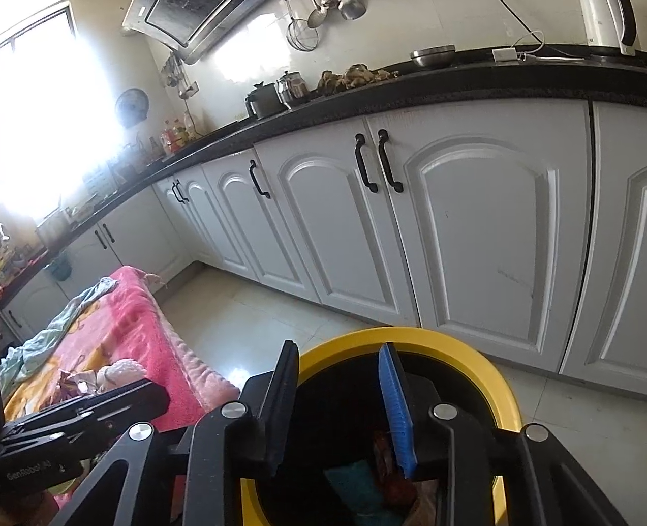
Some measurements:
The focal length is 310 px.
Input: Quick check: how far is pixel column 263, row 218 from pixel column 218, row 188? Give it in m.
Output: About 0.251m, straight-line.
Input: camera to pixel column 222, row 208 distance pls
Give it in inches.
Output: 47.0in from the camera.
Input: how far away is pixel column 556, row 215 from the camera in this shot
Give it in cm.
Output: 39.0cm or so.
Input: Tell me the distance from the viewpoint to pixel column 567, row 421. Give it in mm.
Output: Pixel column 567, row 421 sits about 494mm away.
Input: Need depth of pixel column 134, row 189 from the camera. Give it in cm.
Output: Depth: 162.5cm.
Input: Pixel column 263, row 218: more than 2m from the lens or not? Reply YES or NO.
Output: NO
